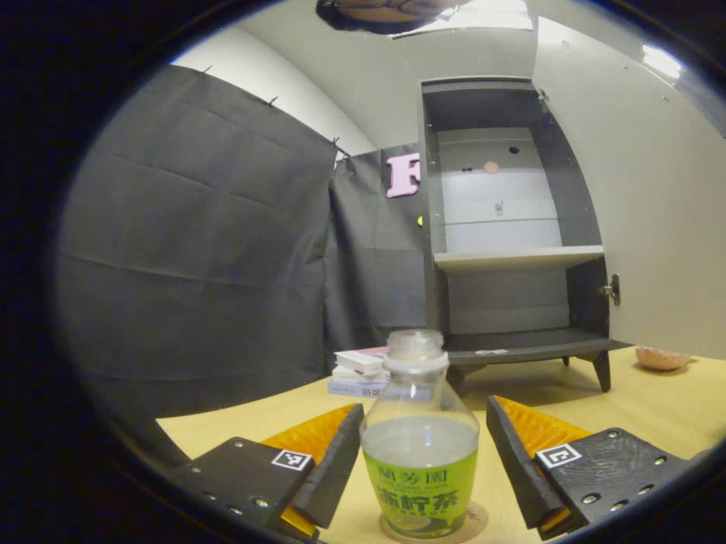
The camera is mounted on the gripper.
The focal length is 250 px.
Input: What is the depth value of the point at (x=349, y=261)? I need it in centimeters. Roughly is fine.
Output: 102 cm
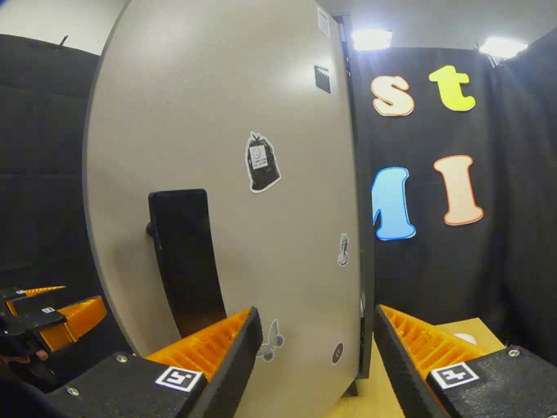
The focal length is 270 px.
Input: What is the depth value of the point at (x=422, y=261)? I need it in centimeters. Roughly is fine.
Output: 80 cm
